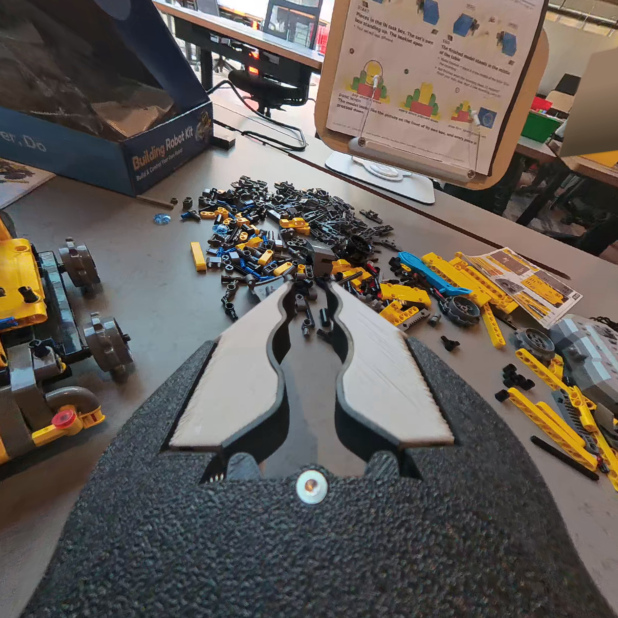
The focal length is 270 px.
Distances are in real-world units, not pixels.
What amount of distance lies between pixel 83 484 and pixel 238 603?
0.145 m

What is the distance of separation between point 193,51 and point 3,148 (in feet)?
18.531

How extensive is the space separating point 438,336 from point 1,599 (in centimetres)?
30.6

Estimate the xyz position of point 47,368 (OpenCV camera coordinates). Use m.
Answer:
(-0.124, 0.028, 0.132)

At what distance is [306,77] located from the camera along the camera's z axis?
1.814m

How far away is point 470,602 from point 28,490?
0.184m

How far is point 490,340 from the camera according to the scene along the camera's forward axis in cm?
27.9

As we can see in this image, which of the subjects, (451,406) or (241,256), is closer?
(451,406)

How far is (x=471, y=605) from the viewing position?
3.8 cm

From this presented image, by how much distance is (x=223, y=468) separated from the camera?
6.2 cm

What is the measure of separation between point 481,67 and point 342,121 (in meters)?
0.227

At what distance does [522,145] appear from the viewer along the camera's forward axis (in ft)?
4.259

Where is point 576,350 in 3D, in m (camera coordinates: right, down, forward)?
(0.261, 0.041, 0.260)

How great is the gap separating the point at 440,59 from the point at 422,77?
0.034 m

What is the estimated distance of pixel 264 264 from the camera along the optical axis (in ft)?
0.901

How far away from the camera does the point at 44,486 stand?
0.429 feet

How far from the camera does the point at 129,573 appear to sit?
41mm

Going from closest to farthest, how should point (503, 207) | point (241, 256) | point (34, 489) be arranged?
point (34, 489), point (241, 256), point (503, 207)

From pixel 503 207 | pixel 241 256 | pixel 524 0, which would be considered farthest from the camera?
pixel 503 207

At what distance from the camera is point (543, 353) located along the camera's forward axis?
10.50 inches

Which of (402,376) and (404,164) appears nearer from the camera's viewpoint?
(402,376)

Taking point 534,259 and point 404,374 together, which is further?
point 534,259

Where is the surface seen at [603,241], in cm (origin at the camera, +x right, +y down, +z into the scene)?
(181.5, -41.2, 165.2)
